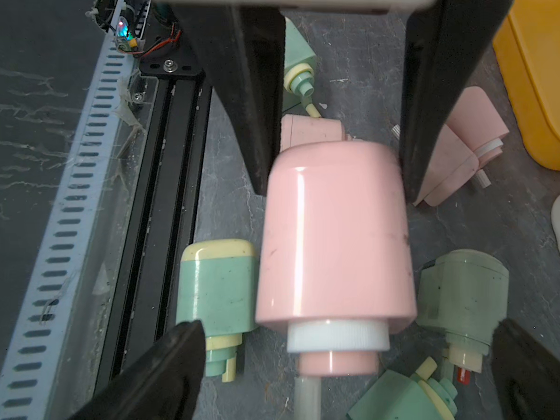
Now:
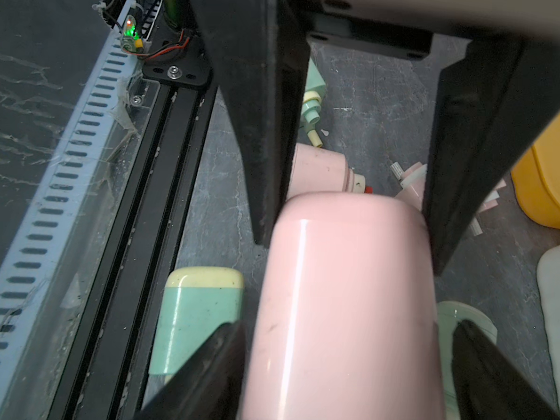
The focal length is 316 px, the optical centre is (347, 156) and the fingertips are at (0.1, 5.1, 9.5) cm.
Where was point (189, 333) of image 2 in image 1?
[208, 300]
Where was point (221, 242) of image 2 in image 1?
[234, 221]
